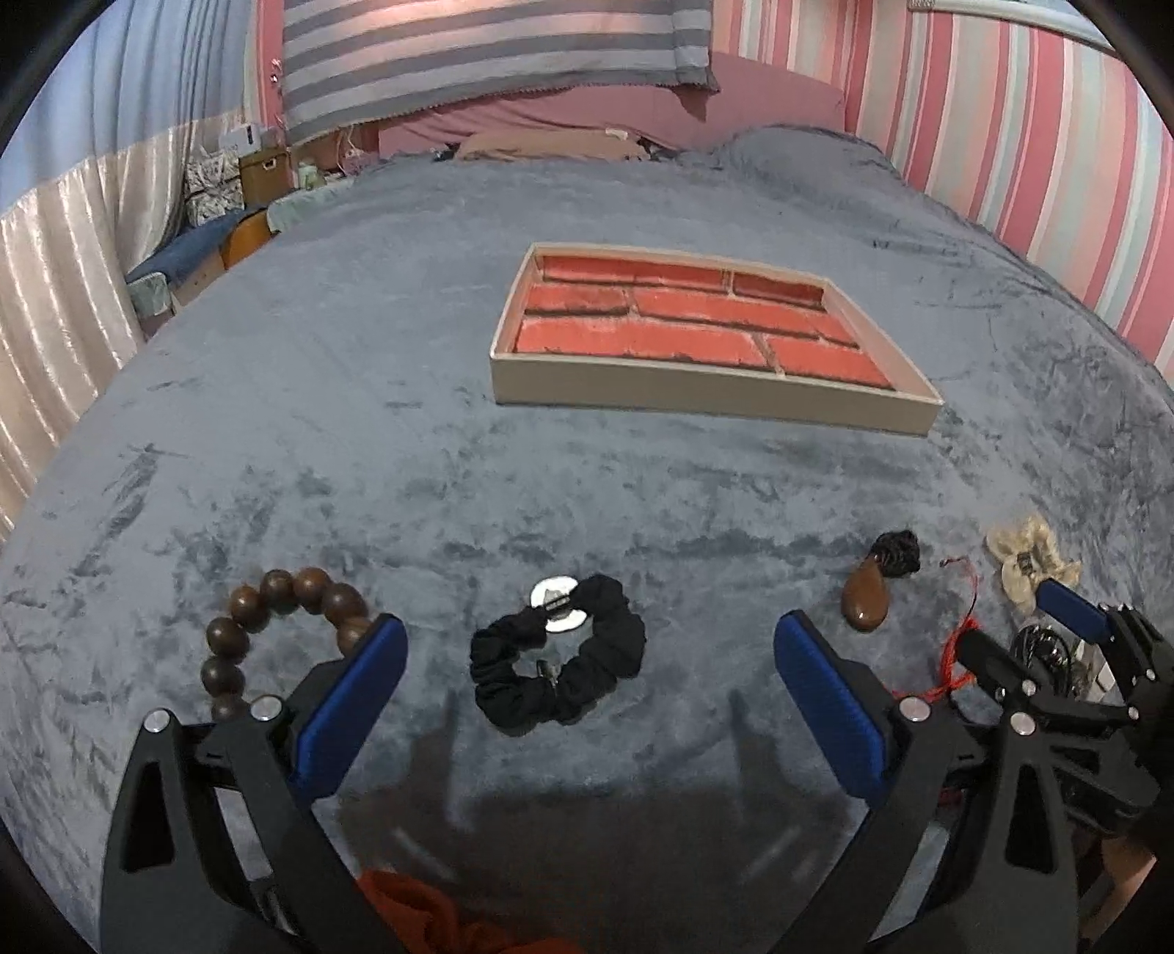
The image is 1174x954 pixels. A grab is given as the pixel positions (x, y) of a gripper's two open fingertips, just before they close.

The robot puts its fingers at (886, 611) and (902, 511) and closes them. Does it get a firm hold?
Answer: No

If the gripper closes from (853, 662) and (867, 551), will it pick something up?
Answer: No

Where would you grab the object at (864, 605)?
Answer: [[839, 548], [908, 610]]

